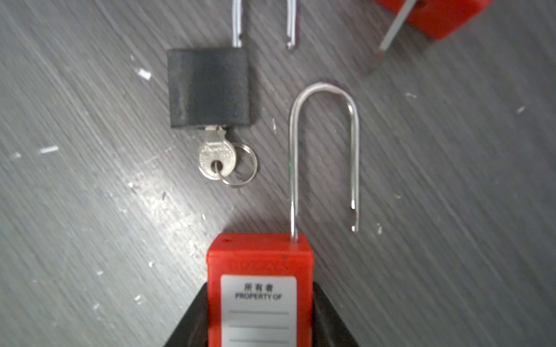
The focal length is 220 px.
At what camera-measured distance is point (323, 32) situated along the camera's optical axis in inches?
3.58

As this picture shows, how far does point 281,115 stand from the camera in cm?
9.4

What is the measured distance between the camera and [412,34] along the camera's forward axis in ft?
0.301

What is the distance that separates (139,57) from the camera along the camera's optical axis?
0.297 feet

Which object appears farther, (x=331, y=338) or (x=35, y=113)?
(x=35, y=113)

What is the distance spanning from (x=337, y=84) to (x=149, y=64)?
0.270 feet

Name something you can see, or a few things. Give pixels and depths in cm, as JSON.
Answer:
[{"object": "silver key", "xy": [215, 159], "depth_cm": 9.0}, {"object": "red padlock", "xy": [259, 296], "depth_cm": 7.8}, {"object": "worktop", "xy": [65, 208], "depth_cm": 9.6}, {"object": "black padlock", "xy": [209, 87], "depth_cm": 7.9}]

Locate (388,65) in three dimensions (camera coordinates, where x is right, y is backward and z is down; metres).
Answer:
(0.045, -0.093, -0.042)

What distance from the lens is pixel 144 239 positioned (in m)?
0.098

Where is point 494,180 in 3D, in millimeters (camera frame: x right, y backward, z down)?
(88, -97, 2)

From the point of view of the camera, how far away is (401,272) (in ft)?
0.329

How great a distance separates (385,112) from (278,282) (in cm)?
7.6

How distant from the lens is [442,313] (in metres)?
0.102

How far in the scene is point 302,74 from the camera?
92 mm

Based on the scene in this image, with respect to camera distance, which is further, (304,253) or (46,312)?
(46,312)

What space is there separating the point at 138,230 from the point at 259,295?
63mm

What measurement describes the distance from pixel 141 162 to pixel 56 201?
47mm
